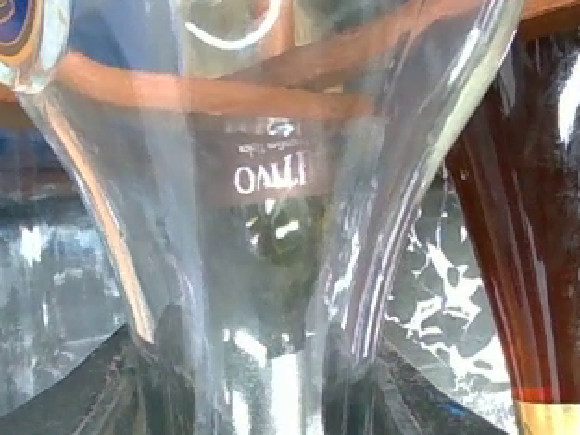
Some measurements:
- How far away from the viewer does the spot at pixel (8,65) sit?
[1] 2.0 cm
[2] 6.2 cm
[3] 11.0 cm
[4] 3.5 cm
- [3] 11.0 cm
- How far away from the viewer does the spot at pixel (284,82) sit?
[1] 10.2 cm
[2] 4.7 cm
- [1] 10.2 cm
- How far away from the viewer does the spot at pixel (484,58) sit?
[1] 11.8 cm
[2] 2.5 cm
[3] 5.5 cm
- [1] 11.8 cm
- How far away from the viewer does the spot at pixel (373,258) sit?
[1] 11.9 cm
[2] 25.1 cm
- [1] 11.9 cm
